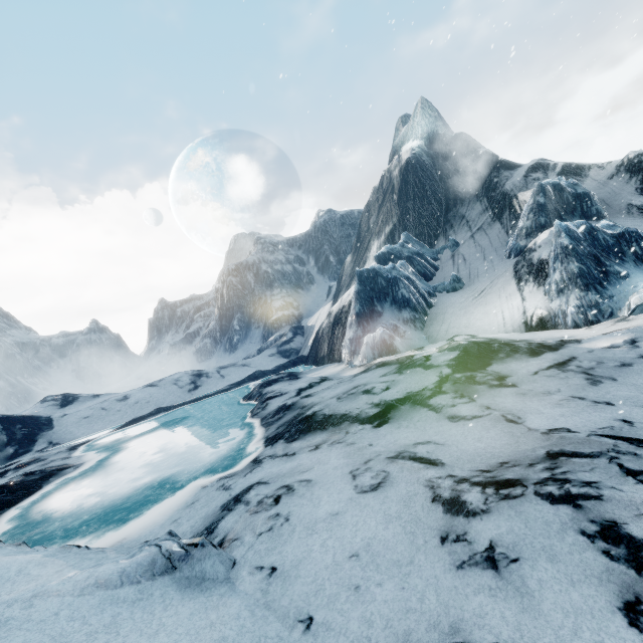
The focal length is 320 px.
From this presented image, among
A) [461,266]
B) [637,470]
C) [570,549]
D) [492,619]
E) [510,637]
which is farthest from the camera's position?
[461,266]

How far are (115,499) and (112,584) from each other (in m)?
8.77

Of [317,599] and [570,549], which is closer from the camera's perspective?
[570,549]

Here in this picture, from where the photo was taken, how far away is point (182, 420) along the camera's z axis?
23.4 m

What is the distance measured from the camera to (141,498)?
11219 mm

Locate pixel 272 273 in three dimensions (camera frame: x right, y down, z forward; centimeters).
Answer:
(-1069, -1046, 7050)

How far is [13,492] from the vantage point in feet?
48.1

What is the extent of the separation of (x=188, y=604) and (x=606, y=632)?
478cm

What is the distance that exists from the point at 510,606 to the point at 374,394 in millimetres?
8794

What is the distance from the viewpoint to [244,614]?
163 inches

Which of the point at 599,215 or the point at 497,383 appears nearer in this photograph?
the point at 497,383

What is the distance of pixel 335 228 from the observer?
77.7 metres

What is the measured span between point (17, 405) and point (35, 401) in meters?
3.23

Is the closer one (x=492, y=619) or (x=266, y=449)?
(x=492, y=619)

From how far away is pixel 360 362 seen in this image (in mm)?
23203

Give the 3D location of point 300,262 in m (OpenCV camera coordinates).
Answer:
(-5.03, -14.36, 78.56)

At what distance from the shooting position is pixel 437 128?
1900 inches

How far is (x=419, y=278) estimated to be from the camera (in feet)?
102

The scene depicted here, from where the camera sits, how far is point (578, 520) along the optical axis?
4.01 meters

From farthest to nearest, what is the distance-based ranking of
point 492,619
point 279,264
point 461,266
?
1. point 279,264
2. point 461,266
3. point 492,619

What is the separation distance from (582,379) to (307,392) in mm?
13599

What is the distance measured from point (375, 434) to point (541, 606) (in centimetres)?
622

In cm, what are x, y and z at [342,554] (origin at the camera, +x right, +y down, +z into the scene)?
(32, 359, 496)
